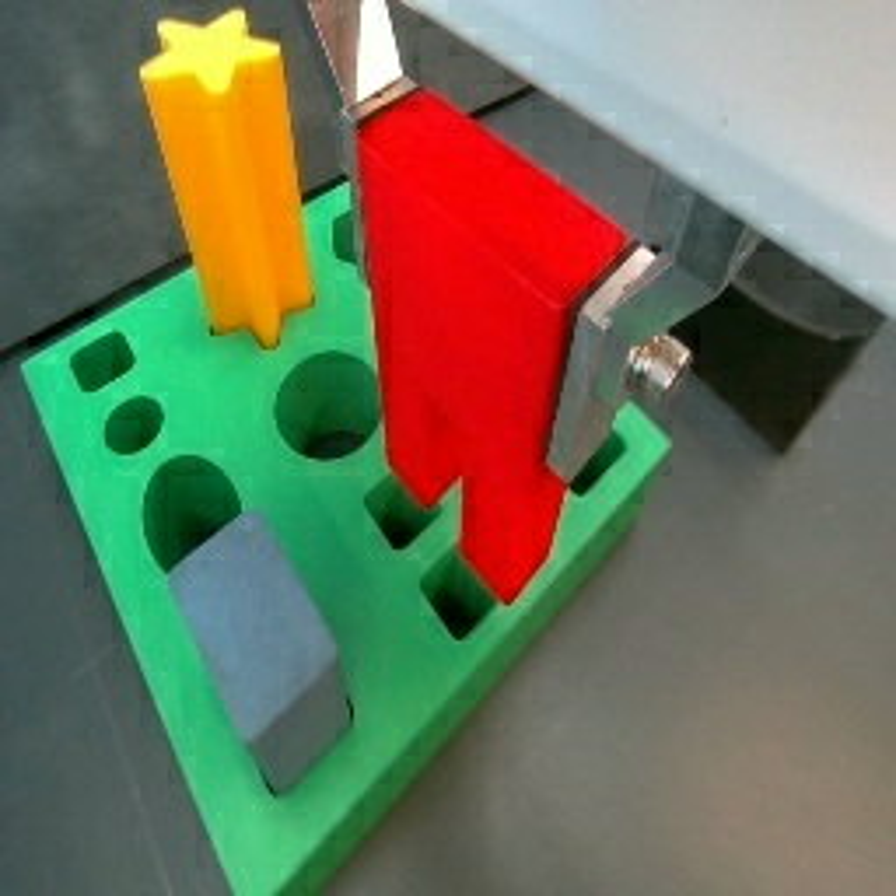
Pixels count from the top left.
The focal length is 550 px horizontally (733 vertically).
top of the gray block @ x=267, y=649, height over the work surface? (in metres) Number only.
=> 0.102
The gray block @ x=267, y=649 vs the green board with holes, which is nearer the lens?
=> gray block
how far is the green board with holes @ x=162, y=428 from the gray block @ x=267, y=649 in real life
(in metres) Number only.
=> 0.137
